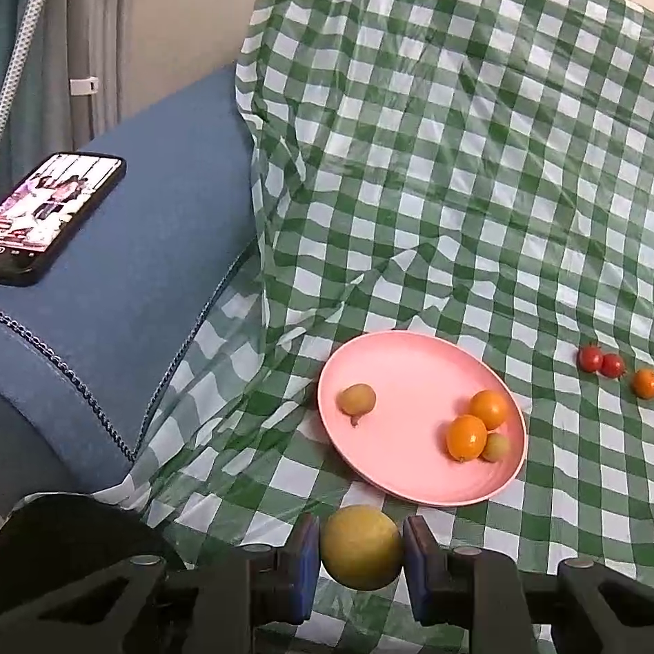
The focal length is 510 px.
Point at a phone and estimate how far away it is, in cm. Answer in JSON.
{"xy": [18, 239], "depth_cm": 27.2}
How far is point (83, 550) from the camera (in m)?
0.280
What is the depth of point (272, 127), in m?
0.514
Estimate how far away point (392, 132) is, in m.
0.641
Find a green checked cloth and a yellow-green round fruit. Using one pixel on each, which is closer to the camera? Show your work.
Green checked cloth: at (498, 161), depth ≈ 65.5 cm
Yellow-green round fruit: at (360, 540), depth ≈ 12.8 cm
Compare the depths: 12.8 < 65.5
Closer to the camera: yellow-green round fruit
